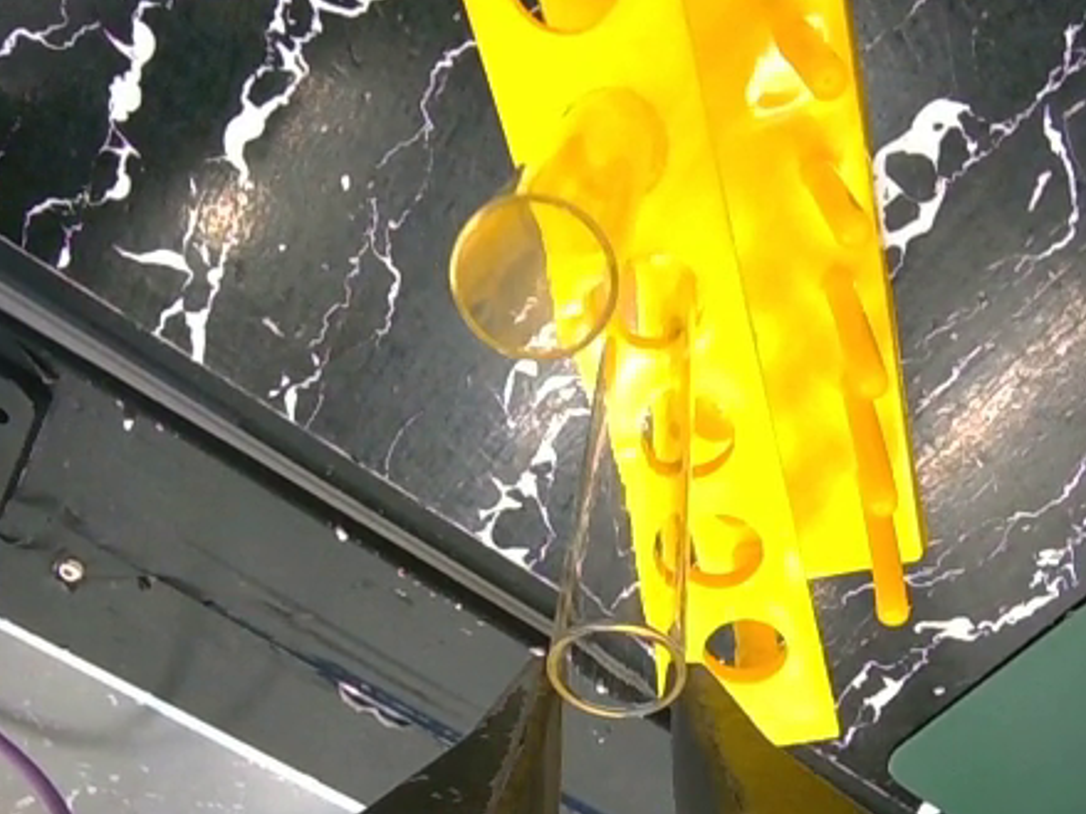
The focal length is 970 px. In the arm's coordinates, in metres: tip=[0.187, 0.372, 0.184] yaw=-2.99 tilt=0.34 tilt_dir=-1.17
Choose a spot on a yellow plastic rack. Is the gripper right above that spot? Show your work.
Yellow plastic rack: at (805, 265)
Spot straight below the gripper: (648, 453)
Error right in the picture ≈ 0.037 m
Error up in the picture ≈ 0.025 m
Picture right, in the arm's axes = (cos(yaw), sin(yaw)) = (cos(-2.99), sin(-2.99)) = (-0.989, -0.151)
Picture up, in the arm's axes = (-sin(yaw), cos(yaw)) = (0.151, -0.989)
Move = error right × picture right + error up × picture up = 0.037 × (-0.989, -0.151) + 0.025 × (0.151, -0.989) = (-0.033, -0.030) m
Goal = tip + move = (0.187, 0.372) + (-0.033, -0.030) = (0.154, 0.342) m
Length of the move = √((-0.033)² + (-0.030)²) = 0.045 m
Lined up (within 0.02 m)? 0.045 ≥ 0.02, so no
